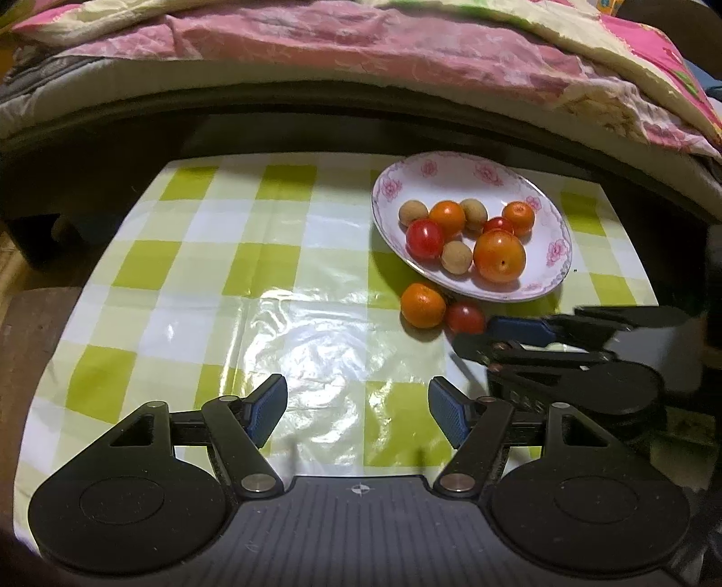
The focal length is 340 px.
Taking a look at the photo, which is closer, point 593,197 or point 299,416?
point 299,416

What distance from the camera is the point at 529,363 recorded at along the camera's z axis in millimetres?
155

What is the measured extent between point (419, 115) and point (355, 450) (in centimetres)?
31.9

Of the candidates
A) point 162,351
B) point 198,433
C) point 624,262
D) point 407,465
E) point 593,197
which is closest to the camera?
point 198,433

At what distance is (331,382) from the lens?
0.22m

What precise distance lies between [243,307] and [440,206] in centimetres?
17.7

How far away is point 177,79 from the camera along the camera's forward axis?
276 millimetres

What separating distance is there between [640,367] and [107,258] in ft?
1.32

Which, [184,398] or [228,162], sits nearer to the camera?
[184,398]

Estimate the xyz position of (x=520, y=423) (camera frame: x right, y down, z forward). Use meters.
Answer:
(0.047, 0.035, 0.086)

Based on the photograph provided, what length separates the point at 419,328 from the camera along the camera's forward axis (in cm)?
24.5

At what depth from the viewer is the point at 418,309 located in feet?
0.75

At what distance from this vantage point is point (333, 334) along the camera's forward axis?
23.7cm

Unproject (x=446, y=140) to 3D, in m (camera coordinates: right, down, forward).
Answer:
(0.092, -0.176, 0.323)

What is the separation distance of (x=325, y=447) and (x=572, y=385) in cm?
14.4

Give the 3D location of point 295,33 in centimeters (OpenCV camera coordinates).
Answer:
(-6.2, -25.8, 24.0)

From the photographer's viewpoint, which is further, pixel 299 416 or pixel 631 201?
pixel 631 201

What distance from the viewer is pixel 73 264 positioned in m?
0.57

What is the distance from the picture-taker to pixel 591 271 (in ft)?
0.94

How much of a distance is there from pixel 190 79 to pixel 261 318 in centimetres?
28.9

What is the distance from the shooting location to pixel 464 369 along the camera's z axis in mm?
229

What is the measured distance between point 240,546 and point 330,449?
158mm

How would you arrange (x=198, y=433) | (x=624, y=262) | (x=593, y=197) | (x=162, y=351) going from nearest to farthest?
(x=198, y=433)
(x=162, y=351)
(x=624, y=262)
(x=593, y=197)
